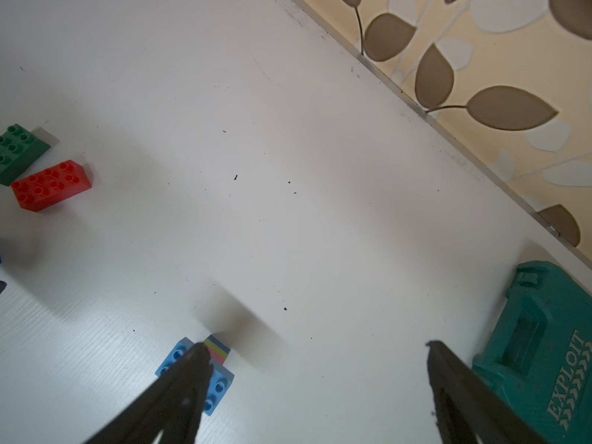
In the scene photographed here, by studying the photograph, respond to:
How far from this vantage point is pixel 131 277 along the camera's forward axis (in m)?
0.328

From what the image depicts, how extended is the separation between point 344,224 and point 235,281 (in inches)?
6.94

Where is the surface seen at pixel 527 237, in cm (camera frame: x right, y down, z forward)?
(42.5, 2.6, 42.8)

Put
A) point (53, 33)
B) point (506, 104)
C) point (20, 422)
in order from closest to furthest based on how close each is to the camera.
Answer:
point (20, 422) < point (506, 104) < point (53, 33)

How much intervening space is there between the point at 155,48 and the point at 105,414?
46.6 cm

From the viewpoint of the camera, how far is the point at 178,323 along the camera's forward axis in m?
0.324

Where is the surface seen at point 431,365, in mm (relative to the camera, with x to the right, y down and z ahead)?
(52, 51, 92)

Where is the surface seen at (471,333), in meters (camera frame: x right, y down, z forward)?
(0.276, 0.163, 0.372)

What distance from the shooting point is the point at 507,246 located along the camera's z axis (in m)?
0.417

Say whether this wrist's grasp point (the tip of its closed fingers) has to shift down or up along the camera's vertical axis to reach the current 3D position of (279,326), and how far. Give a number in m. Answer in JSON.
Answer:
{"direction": "down", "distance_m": 0.082}

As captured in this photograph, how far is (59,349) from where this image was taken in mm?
303

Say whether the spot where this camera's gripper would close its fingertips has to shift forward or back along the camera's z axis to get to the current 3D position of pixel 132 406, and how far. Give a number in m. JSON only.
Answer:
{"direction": "back", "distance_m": 0.026}

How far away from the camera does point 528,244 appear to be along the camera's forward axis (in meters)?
0.425

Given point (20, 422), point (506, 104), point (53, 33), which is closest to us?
point (20, 422)

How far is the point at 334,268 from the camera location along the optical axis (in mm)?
366

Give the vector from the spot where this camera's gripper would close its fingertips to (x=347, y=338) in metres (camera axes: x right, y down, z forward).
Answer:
(0.067, 0.103, 0.252)

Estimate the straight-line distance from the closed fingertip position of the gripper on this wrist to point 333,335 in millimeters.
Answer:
273

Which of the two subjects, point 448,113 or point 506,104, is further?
point 448,113

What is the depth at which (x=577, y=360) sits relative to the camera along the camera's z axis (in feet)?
1.048

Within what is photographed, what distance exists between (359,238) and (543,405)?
0.305 metres

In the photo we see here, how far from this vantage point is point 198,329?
0.325 metres

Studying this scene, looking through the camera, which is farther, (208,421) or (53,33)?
(53,33)

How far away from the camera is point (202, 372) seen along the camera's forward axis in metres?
0.094

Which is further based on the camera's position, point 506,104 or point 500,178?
point 500,178

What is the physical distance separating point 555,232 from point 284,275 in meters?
0.504

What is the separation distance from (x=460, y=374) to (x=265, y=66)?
18.34 inches

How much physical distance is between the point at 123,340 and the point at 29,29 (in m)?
0.431
